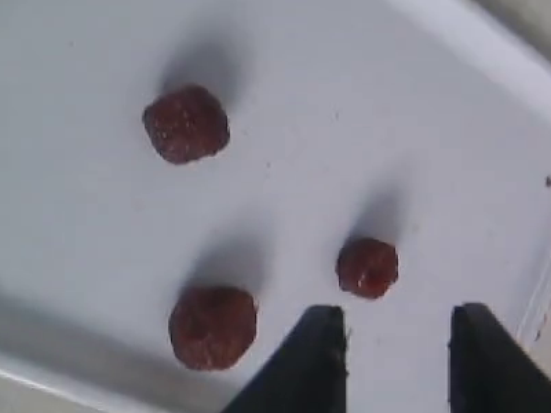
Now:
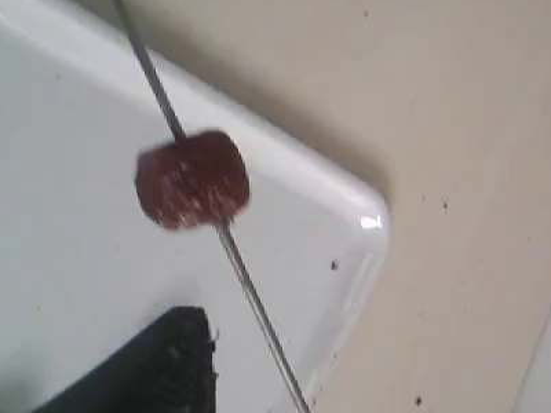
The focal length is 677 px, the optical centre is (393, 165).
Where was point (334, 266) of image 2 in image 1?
[548, 182]
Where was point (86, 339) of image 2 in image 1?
[303, 208]
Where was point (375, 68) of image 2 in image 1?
out of view
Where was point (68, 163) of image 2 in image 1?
[286, 22]
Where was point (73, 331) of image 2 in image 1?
[292, 197]
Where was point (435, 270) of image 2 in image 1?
out of view
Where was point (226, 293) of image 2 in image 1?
[437, 188]
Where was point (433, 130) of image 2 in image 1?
out of view
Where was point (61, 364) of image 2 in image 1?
[280, 230]
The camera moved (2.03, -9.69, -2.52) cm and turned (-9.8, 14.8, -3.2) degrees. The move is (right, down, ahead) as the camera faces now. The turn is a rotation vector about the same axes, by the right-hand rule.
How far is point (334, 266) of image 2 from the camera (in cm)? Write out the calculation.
Match in image 1: (548, 182)
Lens distortion: small
With the camera's turn undone = (548, 182) rotated by (9.8, -14.8, 3.2) degrees = (373, 70)
Parallax in y = 70 − 266 = -196 px
Pixels from centre = 70 − 165 = -95 px
Depth = (focal length × move down − pixels from centre × move ahead) / parallax = (677 × (-9.69) − (-95) × (-2.52)) / (-196) = (-6560.13 − 239.4) / (-196) = -6799.53 / (-196) = 34.7 cm
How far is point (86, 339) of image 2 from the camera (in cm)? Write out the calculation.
Match in image 1: (303, 208)
Lens distortion: small
With the camera's turn undone = (303, 208) rotated by (9.8, -14.8, 3.2) degrees = (114, 79)
Parallax in y = 79 − 339 = -260 px
Pixels from centre = 79 − 165 = -86 px
Depth = (focal length × move down − pixels from centre × move ahead) / parallax = (677 × (-9.69) − (-86) × (-2.52)) / (-260) = (-6560.13 − 216.72) / (-260) = -6776.85 / (-260) = 26.1 cm
